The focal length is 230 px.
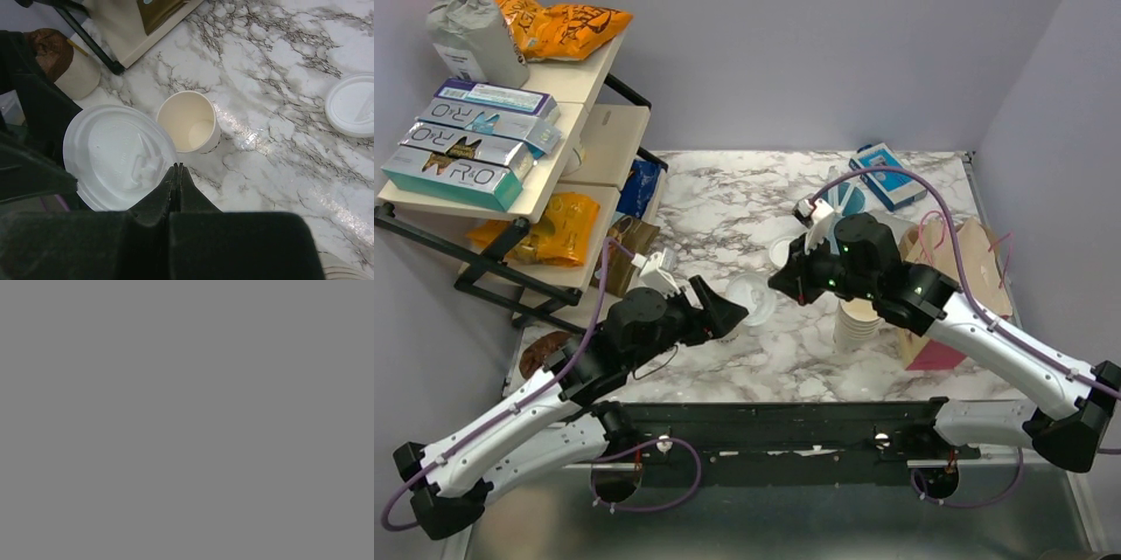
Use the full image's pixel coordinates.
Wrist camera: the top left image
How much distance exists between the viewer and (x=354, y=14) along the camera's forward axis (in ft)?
1.228

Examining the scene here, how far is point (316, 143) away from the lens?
1.172 ft

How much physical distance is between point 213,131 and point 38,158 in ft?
0.675

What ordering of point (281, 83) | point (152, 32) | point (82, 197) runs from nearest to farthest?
point (82, 197)
point (281, 83)
point (152, 32)

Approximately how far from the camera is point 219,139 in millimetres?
390

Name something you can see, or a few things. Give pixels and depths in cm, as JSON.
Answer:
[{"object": "lidless cup", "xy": [187, 123], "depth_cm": 40.9}, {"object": "tabletop", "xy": [280, 87], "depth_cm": 39.1}, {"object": "lid", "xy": [117, 157], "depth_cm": 17.1}]

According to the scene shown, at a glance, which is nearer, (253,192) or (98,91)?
(253,192)

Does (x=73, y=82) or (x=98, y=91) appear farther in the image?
(x=98, y=91)

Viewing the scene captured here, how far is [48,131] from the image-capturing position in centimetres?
22.6

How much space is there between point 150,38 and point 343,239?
1.581 feet

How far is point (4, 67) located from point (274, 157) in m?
0.360

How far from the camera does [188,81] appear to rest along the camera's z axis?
451 mm

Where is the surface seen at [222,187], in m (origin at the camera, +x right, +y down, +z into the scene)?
(0.059, 0.079, 0.391)

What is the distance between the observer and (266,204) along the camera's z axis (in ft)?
1.192

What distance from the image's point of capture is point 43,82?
0.207m

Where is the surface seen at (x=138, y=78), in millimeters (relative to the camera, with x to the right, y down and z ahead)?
(-108, -134, 492)

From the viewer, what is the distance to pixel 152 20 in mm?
456

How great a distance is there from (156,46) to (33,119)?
0.339 metres
